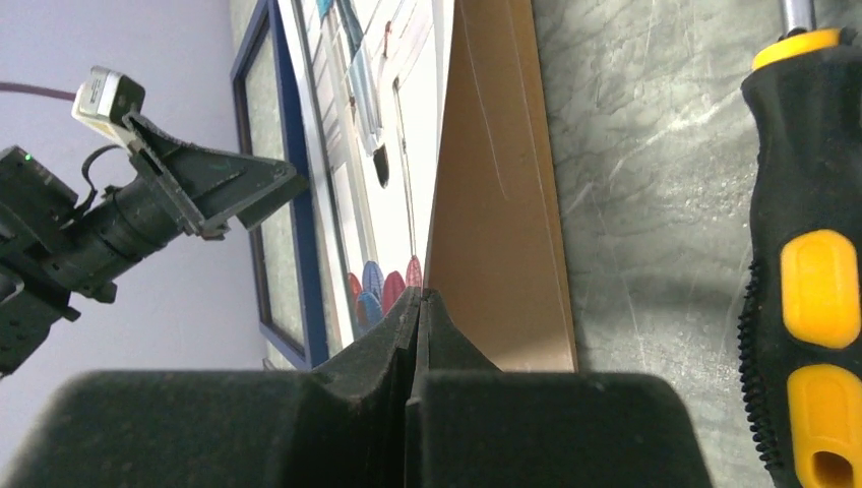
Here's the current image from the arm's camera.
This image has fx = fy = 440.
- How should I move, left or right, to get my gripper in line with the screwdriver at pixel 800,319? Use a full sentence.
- In the photo, the screwdriver at pixel 800,319 is found to the right of the gripper.
